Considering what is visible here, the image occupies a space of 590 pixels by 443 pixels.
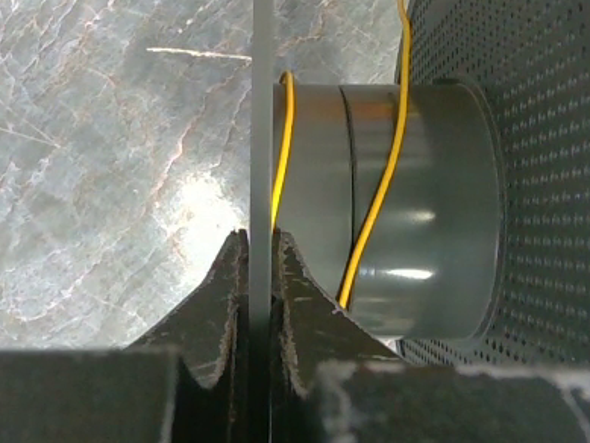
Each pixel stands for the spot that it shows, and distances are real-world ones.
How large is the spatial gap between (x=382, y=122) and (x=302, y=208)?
0.034m

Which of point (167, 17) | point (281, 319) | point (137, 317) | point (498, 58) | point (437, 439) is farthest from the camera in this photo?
point (137, 317)

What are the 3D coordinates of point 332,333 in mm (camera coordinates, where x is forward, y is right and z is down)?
(87, 5, 16)

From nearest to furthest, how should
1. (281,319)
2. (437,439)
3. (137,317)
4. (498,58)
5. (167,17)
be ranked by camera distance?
(437,439), (281,319), (498,58), (167,17), (137,317)

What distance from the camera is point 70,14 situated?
0.316 meters

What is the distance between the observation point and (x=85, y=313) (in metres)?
0.347

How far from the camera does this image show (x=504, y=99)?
0.154 m

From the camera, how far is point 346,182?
160 millimetres

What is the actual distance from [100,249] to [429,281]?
23.1 centimetres

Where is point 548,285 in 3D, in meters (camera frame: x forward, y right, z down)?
(0.135, 0.056, 0.014)

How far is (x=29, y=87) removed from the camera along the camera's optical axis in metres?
0.322

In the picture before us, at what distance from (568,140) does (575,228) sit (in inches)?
0.73

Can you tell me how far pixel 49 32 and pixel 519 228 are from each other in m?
0.277

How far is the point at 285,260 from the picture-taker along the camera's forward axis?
4.87 inches

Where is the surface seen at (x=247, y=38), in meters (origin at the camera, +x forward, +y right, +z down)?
(0.320, -0.026, -0.101)

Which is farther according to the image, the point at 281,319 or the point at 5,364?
the point at 281,319

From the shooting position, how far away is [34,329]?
0.348 metres

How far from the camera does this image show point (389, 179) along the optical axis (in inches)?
6.22

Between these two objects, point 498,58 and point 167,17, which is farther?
point 167,17

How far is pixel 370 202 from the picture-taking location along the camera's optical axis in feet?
0.524

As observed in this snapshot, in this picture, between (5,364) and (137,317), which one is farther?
(137,317)

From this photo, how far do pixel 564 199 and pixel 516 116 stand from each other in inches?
1.19
